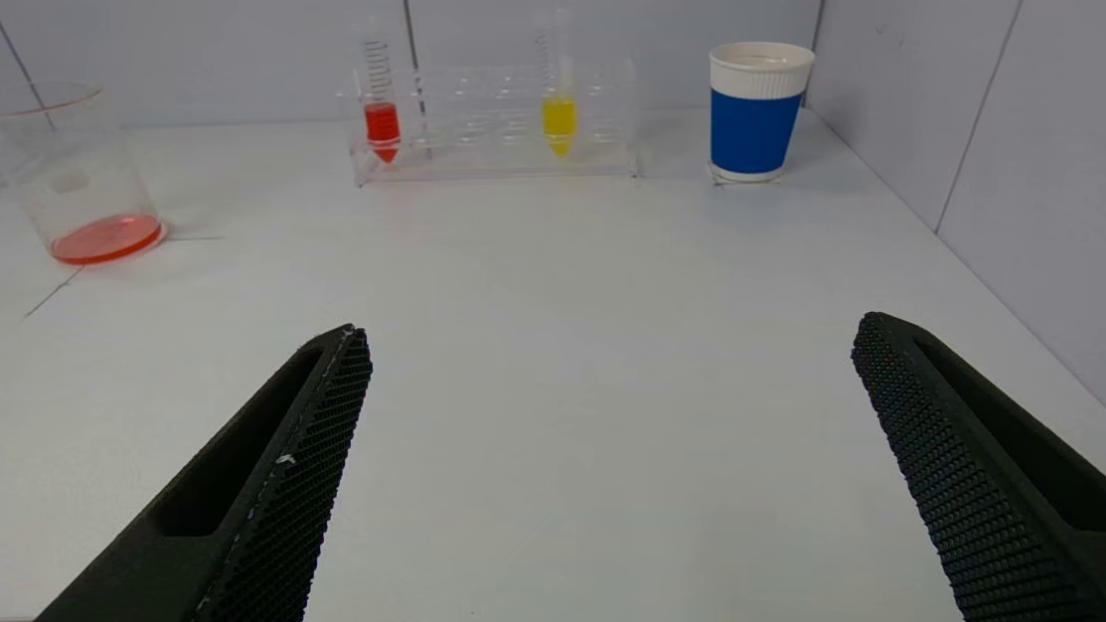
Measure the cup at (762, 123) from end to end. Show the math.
True size ≈ 11.0 cm
Opposite edges: (762, 42), (762, 181)
Apparent size = 181 - 42 = 139 px
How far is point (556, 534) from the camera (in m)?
0.260
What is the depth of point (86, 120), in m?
0.406
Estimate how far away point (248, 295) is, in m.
0.409
